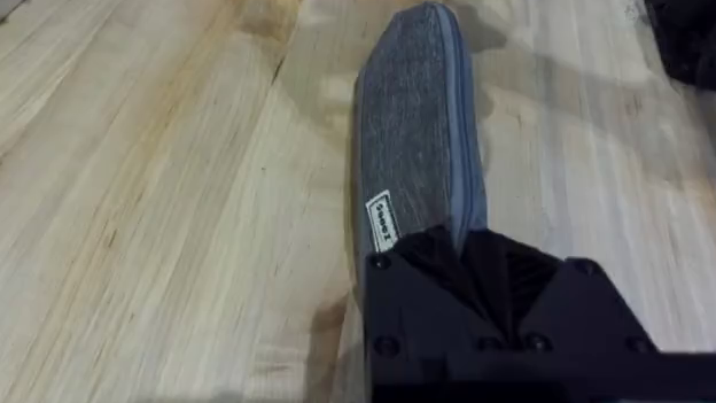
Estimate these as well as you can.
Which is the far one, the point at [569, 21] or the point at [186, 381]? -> the point at [569, 21]
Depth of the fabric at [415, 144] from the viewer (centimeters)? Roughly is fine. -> 23 cm
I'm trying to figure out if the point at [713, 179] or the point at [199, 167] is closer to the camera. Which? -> the point at [199, 167]
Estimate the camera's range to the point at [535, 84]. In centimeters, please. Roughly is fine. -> 40 cm
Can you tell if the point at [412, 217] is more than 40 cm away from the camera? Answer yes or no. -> no
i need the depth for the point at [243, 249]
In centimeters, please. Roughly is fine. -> 26 cm
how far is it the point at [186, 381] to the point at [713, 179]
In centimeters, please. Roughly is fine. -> 46 cm
